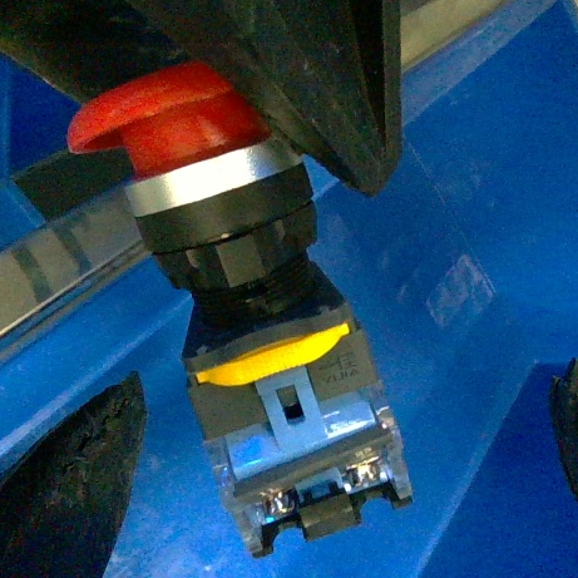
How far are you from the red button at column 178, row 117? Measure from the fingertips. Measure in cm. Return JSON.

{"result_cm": 6.0}

